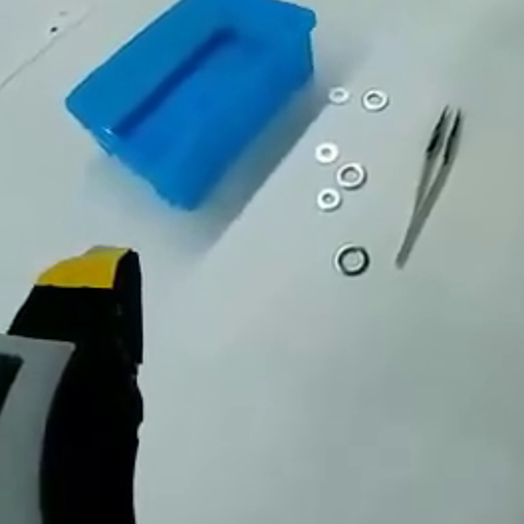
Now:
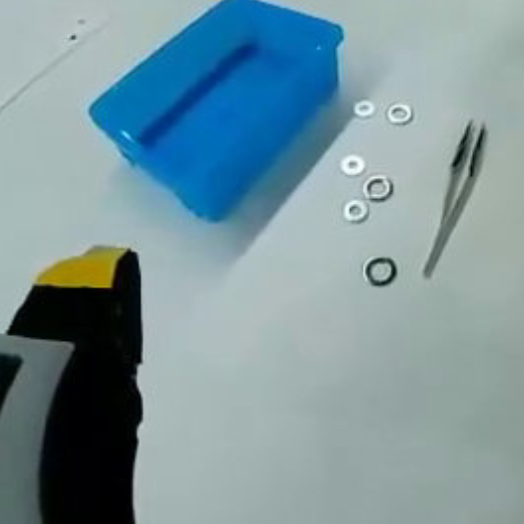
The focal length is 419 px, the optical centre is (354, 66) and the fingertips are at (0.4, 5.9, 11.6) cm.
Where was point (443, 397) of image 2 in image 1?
[422, 392]
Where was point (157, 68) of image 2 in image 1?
[133, 57]
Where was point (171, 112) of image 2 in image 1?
[147, 101]
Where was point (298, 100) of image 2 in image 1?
[272, 86]
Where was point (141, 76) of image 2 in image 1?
[117, 65]
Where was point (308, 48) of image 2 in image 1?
[281, 34]
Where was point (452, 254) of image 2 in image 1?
[426, 243]
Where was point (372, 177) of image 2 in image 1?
[345, 165]
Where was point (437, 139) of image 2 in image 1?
[412, 126]
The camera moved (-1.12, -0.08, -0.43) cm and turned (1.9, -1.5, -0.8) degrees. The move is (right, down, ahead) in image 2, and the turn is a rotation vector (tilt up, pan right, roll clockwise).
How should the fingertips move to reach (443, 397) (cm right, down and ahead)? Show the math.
Match in image 1: (422, 392)
Lens distortion: too large to triangulate
Depth ≈ 15.9 cm
Right of the camera ≈ 4.5 cm
Down from the camera ≈ 16.8 cm
From the fingertips = (right, down, depth) - fingertips = (4.5, 16.8, 15.9) - (0.4, 5.9, 11.6) = (4.1, 10.9, 4.3) cm
Between the fingers? no
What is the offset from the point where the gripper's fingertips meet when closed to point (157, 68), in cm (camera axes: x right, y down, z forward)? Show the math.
Match in image 1: (133, 57)
Lens distortion: too large to triangulate
Depth ≈ 30.2 cm
Right of the camera ≈ -15.4 cm
Down from the camera ≈ 0.2 cm
From the fingertips = (right, down, depth) - fingertips = (-15.4, 0.2, 30.2) - (0.4, 5.9, 11.6) = (-15.8, -5.7, 18.6) cm
Between the fingers? no
